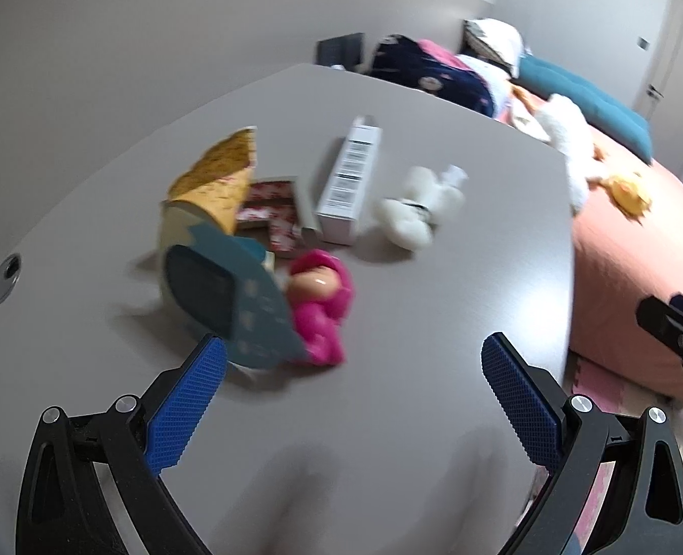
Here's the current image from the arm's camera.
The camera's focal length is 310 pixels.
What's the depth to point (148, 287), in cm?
Approx. 19.6 cm.
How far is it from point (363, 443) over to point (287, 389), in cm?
Approx. 5.1 cm.
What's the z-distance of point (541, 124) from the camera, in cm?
Approx. 85.7 cm.
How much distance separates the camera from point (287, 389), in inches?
Approx. 6.5 in.
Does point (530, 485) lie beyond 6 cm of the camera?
Yes.
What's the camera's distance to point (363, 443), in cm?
Approx. 15.1 cm.
